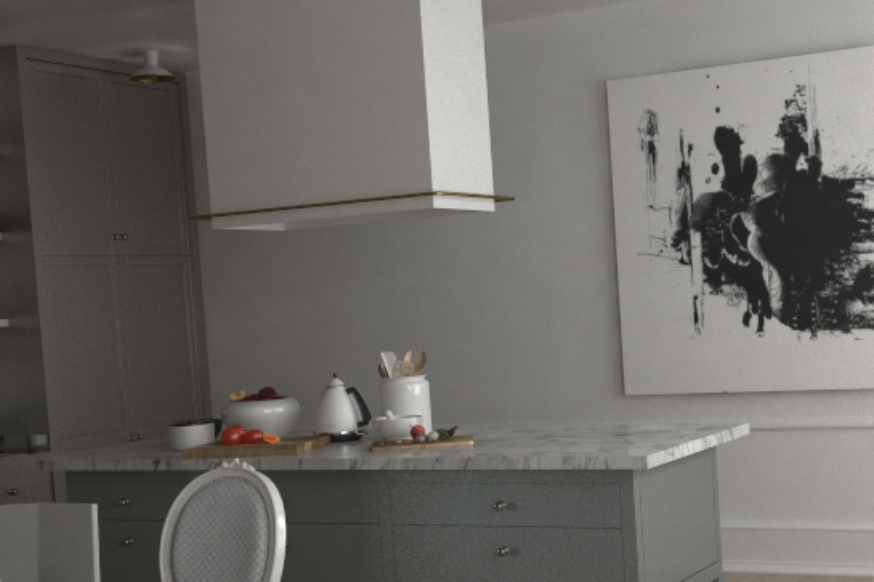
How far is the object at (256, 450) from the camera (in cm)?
471.8
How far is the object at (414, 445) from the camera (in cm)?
461.1
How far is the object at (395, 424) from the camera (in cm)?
480.6
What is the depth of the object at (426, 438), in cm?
457.5
